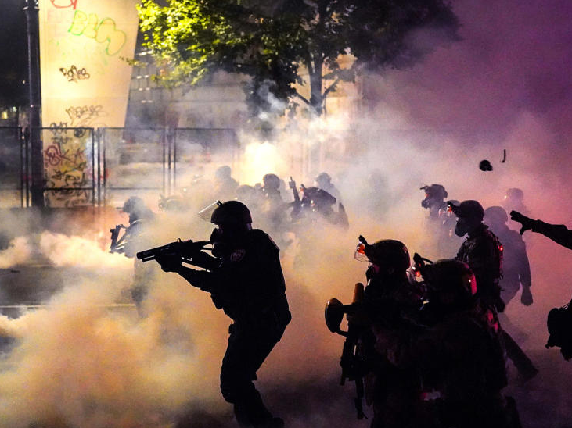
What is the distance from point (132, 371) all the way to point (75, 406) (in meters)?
1.13

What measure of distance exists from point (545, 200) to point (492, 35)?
3634 millimetres

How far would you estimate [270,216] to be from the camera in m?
13.0

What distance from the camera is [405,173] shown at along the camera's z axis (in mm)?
18223

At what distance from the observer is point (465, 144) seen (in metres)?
18.3

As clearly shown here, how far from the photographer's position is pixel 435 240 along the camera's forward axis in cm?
1146

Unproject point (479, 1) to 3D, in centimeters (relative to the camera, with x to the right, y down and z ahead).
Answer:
(386, -426, 1783)

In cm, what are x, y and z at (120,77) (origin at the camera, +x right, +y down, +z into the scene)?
(-348, -287, 1868)

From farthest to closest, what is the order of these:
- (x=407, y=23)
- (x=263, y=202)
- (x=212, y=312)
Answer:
(x=407, y=23) → (x=263, y=202) → (x=212, y=312)

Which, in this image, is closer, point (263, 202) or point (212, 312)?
point (212, 312)

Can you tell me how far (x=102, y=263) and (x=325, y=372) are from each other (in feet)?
27.7

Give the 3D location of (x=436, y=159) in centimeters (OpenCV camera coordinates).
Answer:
(308, -112, 1829)

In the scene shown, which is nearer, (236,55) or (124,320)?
(124,320)

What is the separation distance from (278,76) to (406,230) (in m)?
4.15

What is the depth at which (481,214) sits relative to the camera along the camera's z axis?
7.53 metres

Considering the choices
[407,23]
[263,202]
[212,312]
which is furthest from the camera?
[407,23]

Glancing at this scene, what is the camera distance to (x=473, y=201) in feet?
25.0

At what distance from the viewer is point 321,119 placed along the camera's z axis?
18.2 metres

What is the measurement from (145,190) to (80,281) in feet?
14.5

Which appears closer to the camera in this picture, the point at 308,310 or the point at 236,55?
the point at 308,310

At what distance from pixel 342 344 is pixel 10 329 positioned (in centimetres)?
355

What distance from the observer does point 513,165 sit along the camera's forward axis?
58.9 ft

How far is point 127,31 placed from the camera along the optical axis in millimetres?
18792
